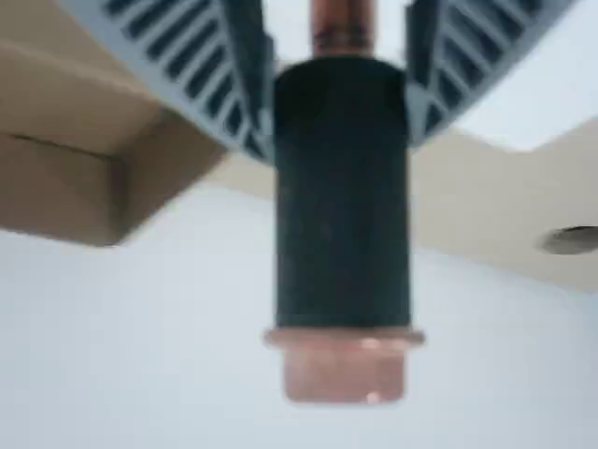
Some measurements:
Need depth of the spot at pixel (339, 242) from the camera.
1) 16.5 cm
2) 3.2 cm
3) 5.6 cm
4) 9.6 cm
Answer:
4
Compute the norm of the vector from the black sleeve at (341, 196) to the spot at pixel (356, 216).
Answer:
0.6 cm
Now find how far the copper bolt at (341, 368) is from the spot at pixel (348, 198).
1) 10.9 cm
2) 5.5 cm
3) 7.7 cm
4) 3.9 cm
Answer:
4
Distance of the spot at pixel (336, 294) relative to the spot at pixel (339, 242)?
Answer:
1.2 cm
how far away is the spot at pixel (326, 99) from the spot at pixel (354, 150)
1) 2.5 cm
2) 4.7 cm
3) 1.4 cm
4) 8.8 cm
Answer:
3
